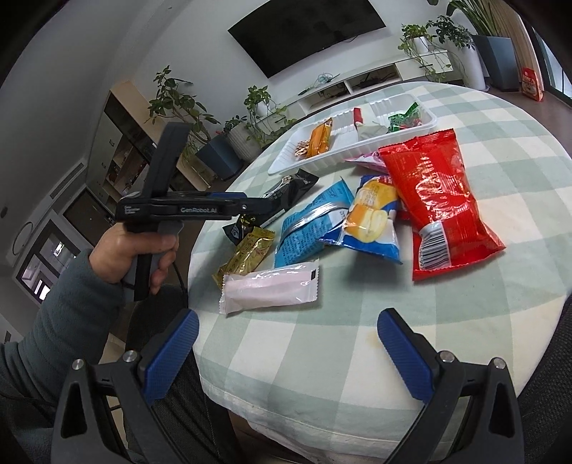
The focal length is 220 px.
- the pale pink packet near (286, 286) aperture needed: 33mm
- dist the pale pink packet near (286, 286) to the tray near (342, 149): 198mm
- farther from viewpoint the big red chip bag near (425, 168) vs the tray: the tray
